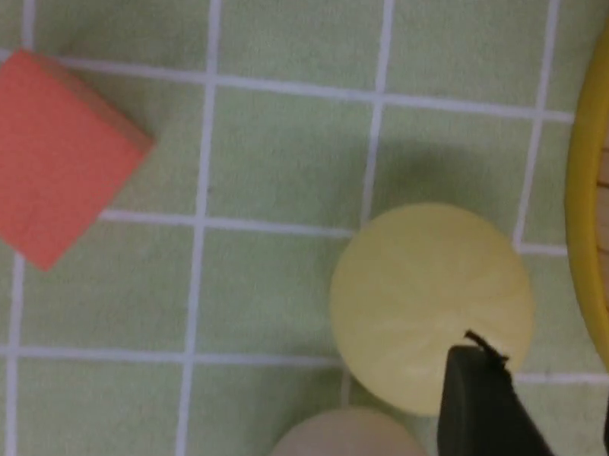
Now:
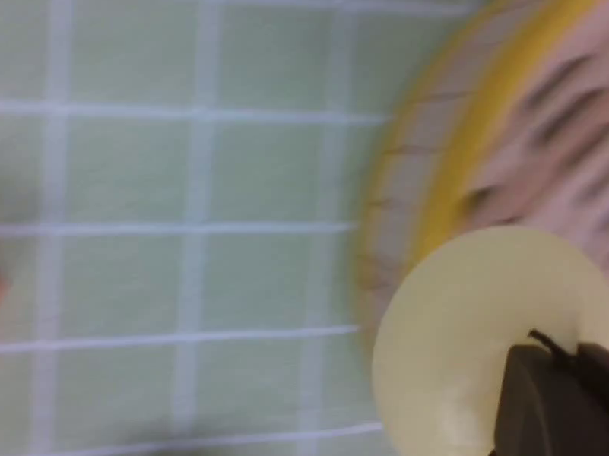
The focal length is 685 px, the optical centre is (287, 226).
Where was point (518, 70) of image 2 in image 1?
out of view
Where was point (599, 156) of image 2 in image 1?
out of view
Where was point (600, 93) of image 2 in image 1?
out of view
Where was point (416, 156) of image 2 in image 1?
out of view
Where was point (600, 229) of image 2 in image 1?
out of view
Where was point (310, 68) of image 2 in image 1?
out of view
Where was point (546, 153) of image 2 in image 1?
out of view
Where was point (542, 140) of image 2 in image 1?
out of view
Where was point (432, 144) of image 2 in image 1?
out of view
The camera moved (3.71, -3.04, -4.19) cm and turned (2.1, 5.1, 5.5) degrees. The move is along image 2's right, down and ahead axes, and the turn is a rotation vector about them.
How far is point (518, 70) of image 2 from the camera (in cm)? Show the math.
Match in image 1: out of view, so can't triangulate
Depth by eye ~ 19.1 cm
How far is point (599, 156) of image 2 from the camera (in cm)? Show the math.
Match in image 1: out of view, so can't triangulate
Depth by eye ~ 24.8 cm
